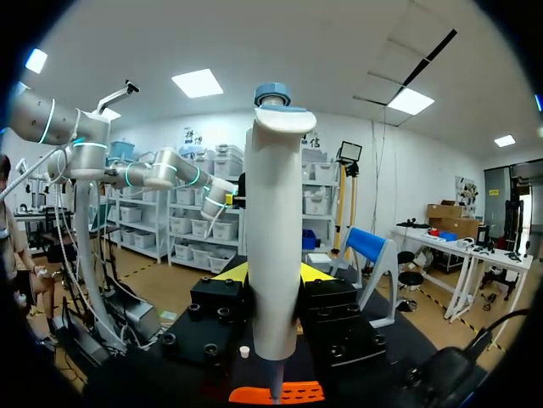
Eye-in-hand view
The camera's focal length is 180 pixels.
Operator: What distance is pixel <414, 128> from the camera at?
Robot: around 8.2 feet
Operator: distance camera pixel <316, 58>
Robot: around 4.8 feet
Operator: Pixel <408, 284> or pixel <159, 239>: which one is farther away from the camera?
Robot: pixel <159, 239>
